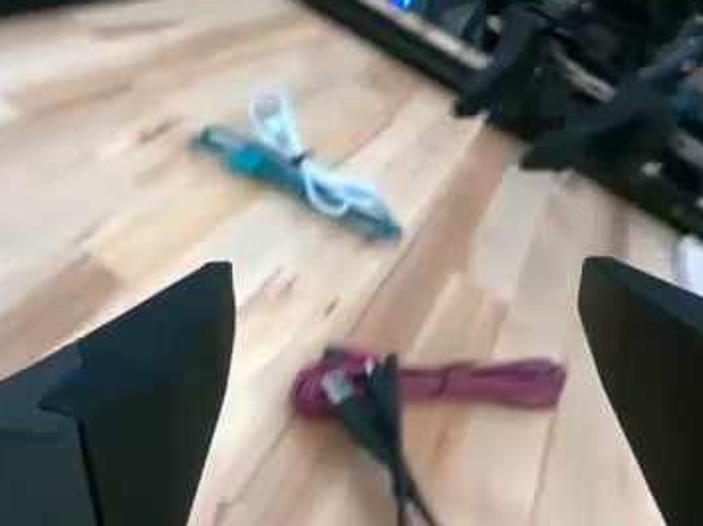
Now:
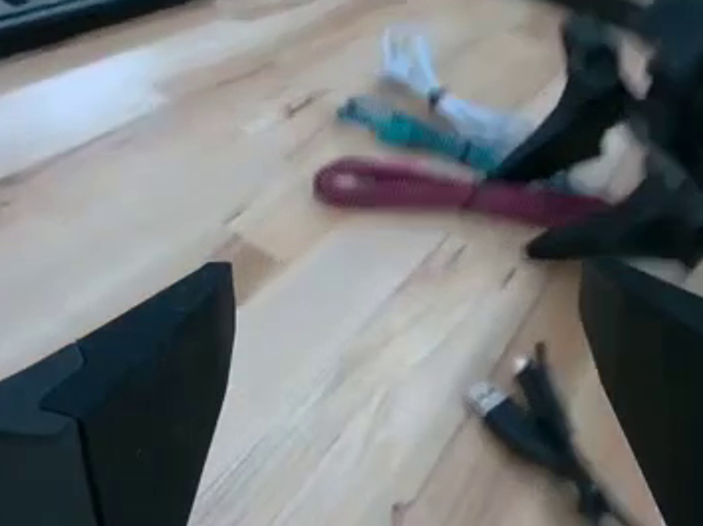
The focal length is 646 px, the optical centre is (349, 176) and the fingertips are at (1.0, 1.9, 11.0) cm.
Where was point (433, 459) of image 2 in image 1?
[257, 460]
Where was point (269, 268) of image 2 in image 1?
[114, 289]
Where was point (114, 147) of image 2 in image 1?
out of view
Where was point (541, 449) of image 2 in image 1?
[376, 440]
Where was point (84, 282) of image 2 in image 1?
out of view
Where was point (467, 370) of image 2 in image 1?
[293, 383]
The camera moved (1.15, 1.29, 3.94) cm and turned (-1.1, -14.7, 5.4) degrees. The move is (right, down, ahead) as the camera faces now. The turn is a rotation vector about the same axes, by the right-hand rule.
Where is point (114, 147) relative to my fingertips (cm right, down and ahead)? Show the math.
Same point in image 1: out of view, so can't triangulate
Depth by eye ~ 33.4 cm
Right of the camera = (x - centre x) * depth / focal length = (114 - 349) * 33.4 / 646 = -12.2 cm
Down from the camera = (y - centre y) * depth / focal length = (147 - 176) * 33.4 / 646 = -1.5 cm
From the fingertips = (right, down, depth) - fingertips = (-12.2, -1.5, 33.4) - (1.0, 1.9, 11.0) = (-13.2, -3.4, 22.4) cm
Between the fingers? no
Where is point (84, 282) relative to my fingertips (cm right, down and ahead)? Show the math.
Same point in image 1: out of view, so can't triangulate
Depth by eye ~ 26.1 cm
Right of the camera = (x - centre x) * depth / focal length = (84 - 349) * 26.1 / 646 = -10.7 cm
Down from the camera = (y - centre y) * depth / focal length = (282 - 176) * 26.1 / 646 = 4.3 cm
From the fingertips = (right, down, depth) - fingertips = (-10.7, 4.3, 26.1) - (1.0, 1.9, 11.0) = (-11.7, 2.4, 15.1) cm
Between the fingers? no
